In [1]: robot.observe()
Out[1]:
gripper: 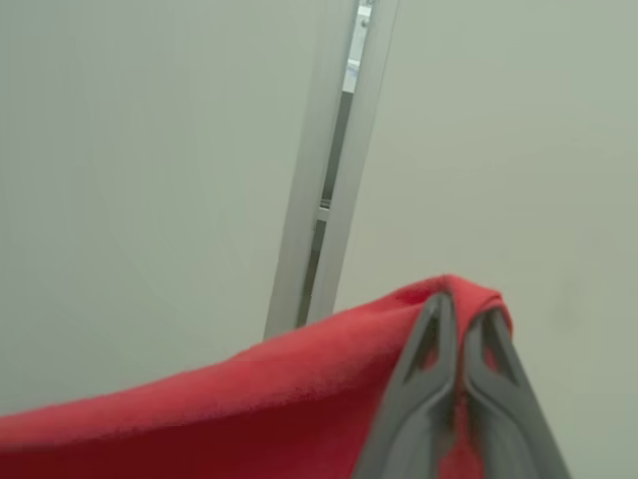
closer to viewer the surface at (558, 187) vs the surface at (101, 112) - the surface at (558, 187)
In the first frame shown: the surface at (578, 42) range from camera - 58 centimetres
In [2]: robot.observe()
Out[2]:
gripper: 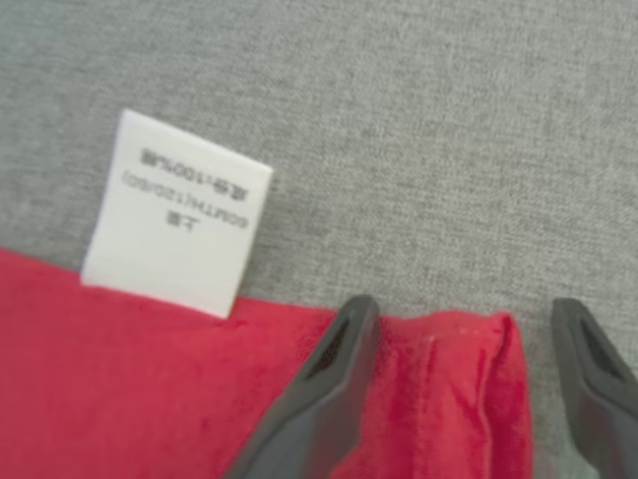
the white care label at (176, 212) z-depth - 10 centimetres
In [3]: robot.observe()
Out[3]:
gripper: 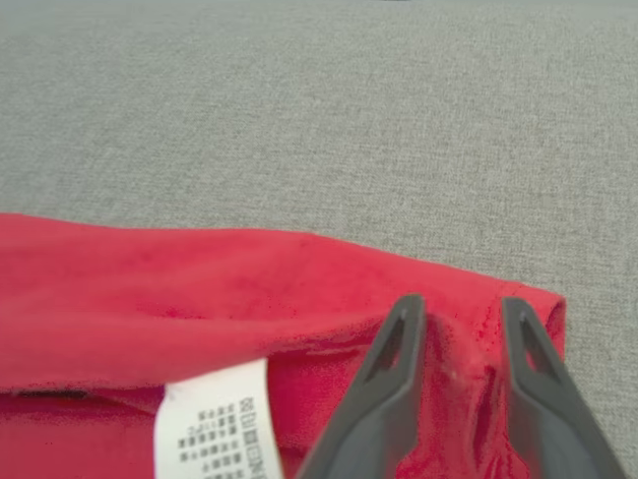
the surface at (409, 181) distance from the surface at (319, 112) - 7 centimetres
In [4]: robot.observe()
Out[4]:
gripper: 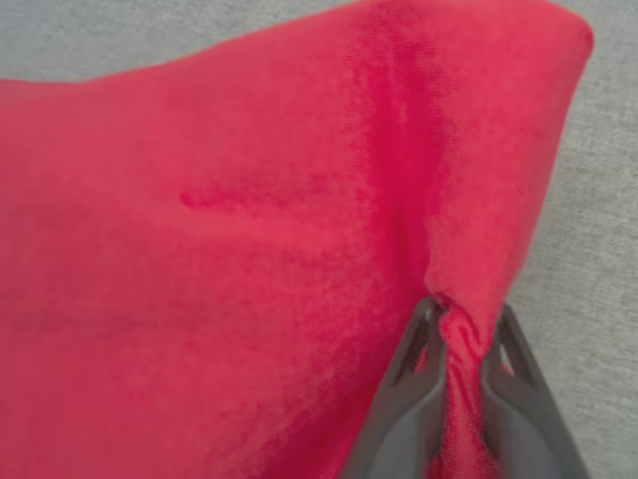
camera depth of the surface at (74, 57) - 21 centimetres
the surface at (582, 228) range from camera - 13 centimetres
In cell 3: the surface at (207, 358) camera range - 13 centimetres
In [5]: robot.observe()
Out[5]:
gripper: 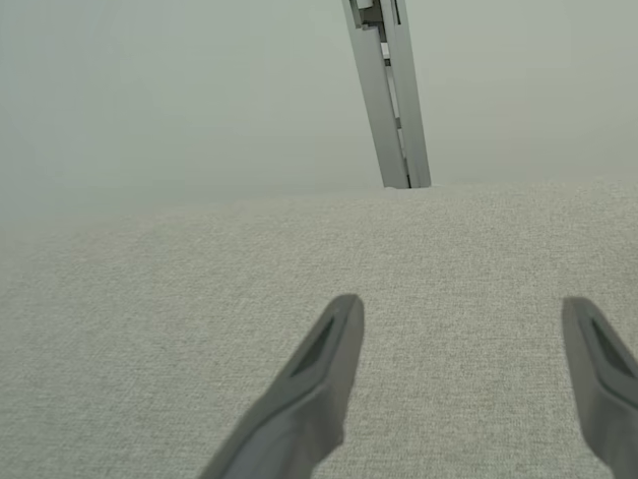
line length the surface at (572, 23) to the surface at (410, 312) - 52 centimetres
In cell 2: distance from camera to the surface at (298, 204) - 12 centimetres
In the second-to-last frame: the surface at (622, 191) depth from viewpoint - 13 centimetres
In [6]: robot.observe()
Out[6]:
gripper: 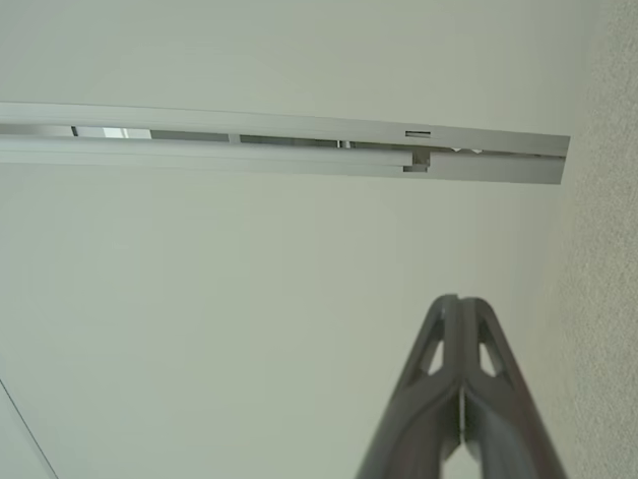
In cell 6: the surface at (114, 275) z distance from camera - 60 centimetres
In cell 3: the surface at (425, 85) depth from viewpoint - 25 centimetres
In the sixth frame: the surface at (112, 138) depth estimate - 53 centimetres
